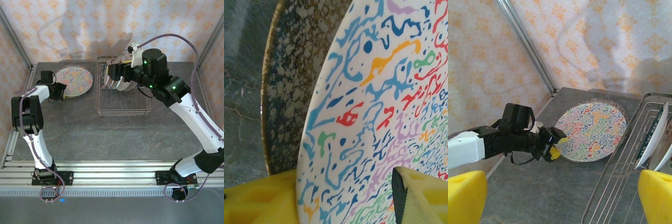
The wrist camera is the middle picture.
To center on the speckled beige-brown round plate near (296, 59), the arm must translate left.
